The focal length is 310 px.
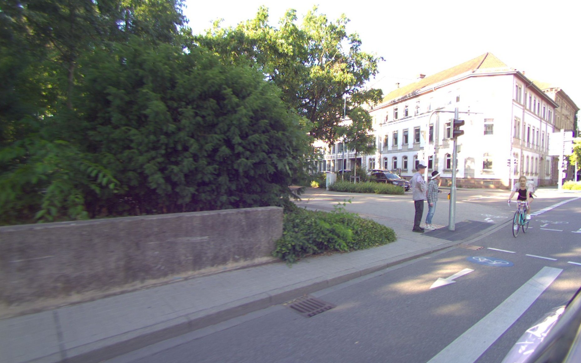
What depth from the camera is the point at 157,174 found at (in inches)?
198

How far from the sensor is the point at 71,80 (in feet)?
15.1

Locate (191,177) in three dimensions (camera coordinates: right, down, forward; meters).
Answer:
(-1.63, -0.06, 5.06)

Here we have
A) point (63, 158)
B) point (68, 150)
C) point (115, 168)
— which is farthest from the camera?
point (68, 150)

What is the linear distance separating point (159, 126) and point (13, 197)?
7.86 ft

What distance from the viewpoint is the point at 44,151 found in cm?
412

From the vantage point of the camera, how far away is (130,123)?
4809 mm

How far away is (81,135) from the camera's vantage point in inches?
189

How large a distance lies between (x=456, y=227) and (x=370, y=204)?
16.9 feet

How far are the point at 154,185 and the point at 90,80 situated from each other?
73.5 inches

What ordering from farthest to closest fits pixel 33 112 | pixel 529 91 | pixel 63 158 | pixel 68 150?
pixel 529 91 → pixel 33 112 → pixel 68 150 → pixel 63 158

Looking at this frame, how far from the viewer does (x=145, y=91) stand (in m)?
5.31

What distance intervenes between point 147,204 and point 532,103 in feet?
158

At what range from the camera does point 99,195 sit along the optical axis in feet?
15.2

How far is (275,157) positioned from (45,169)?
3.30 meters

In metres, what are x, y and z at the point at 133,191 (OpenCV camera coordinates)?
(-2.58, 0.16, 5.08)

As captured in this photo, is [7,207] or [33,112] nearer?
[7,207]

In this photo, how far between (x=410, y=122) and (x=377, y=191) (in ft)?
88.3

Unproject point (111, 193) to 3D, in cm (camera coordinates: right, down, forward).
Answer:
(-279, 18, 480)

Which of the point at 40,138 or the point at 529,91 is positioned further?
the point at 529,91

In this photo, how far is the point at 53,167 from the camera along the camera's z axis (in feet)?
12.6

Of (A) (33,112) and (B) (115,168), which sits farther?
(A) (33,112)

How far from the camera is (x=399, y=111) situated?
1859 inches
